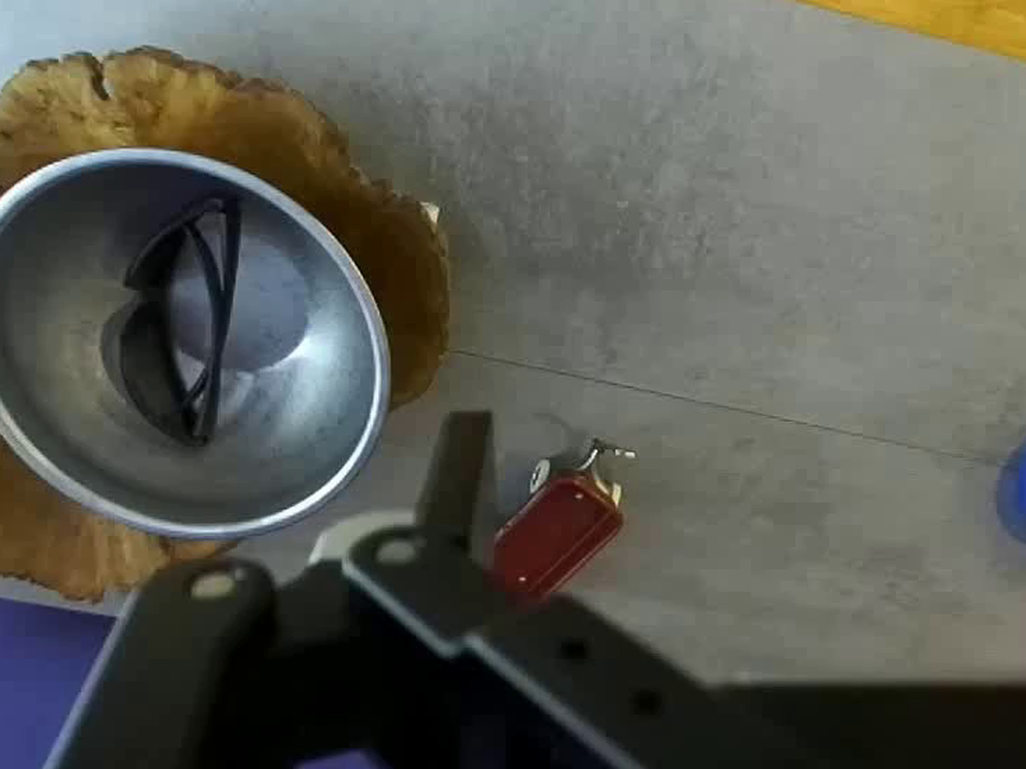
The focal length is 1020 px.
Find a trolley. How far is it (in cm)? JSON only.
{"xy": [561, 529], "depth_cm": 58.2}
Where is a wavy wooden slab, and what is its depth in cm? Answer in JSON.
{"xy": [293, 119], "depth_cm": 47.0}
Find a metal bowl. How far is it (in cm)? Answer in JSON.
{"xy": [49, 391], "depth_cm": 51.3}
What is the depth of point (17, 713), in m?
0.60
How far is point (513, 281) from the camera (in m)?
0.56
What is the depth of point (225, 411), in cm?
55.6
